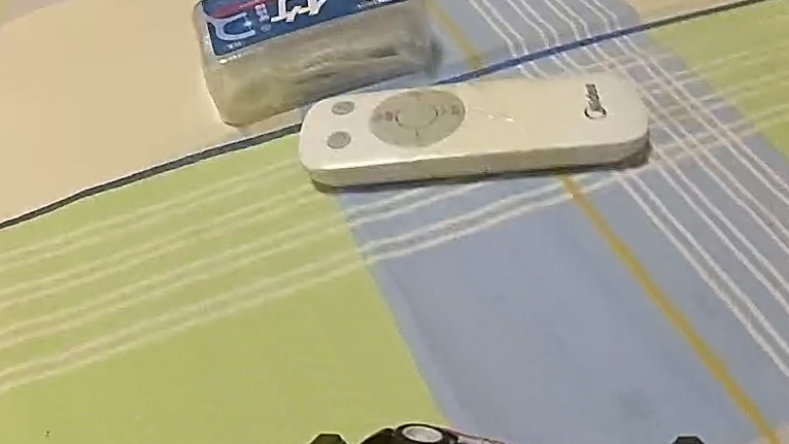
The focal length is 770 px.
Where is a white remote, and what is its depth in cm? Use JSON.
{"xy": [515, 124], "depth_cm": 24.5}
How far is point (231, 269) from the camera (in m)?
0.22
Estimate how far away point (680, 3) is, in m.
0.32
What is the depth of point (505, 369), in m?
0.20
